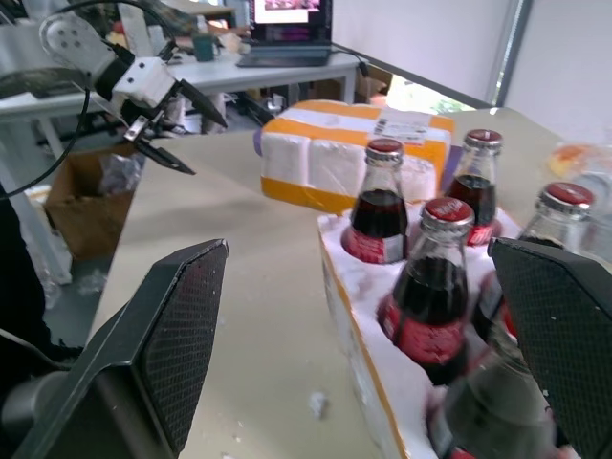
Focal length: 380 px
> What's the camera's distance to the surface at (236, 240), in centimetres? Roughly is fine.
49 cm
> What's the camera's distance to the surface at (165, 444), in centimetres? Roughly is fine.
6 cm
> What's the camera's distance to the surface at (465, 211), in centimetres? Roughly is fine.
21 cm
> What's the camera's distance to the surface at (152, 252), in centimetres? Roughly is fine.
47 cm
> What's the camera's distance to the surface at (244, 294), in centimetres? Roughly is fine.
41 cm
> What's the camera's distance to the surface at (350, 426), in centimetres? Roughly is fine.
29 cm
